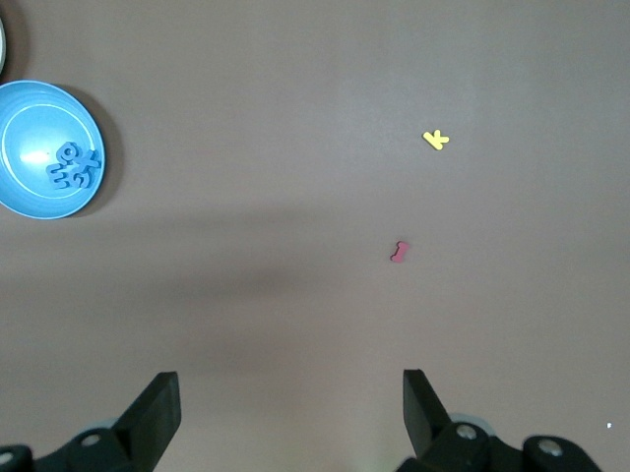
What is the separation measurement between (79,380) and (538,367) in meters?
0.771

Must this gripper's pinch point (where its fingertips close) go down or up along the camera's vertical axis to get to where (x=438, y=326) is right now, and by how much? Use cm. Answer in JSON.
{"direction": "down", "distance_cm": 8.4}

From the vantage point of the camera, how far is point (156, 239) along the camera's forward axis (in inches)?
23.36

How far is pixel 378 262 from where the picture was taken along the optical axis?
59.1cm

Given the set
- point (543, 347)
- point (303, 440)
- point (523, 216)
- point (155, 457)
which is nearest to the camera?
point (155, 457)

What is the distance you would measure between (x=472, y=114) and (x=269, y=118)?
0.294 metres

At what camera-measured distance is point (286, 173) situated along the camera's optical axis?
0.569 meters

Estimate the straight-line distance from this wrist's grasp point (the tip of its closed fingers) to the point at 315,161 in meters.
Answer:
0.436

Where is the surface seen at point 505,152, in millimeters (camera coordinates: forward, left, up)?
(554, -275, 124)

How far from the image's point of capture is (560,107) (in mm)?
539

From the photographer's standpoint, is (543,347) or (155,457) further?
(543,347)

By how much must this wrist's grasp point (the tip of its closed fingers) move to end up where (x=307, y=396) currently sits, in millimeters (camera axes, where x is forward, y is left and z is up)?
(475, 5, -208)

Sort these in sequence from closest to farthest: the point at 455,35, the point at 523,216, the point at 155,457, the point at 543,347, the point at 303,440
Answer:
the point at 155,457
the point at 455,35
the point at 523,216
the point at 543,347
the point at 303,440

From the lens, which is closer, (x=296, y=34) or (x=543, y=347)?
(x=296, y=34)

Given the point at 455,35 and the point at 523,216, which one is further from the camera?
the point at 523,216

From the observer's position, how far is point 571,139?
0.547 metres

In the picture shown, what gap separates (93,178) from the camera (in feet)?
1.864

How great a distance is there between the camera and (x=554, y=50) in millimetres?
525

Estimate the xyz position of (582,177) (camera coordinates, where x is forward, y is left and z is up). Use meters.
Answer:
(0.557, -0.391, 0.089)

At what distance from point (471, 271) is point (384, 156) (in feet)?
0.734

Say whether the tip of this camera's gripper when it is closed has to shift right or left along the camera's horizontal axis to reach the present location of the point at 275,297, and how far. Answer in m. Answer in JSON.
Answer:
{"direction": "left", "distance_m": 0.056}

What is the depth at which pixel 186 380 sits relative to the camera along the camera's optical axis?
0.639 m

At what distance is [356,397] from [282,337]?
0.538 feet

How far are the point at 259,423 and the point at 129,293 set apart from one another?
1.015 ft

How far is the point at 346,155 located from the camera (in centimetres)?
56.1

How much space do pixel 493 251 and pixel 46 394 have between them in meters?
0.783

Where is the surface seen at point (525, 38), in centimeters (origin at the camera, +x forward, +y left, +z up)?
(52.3, -28.9, 27.6)
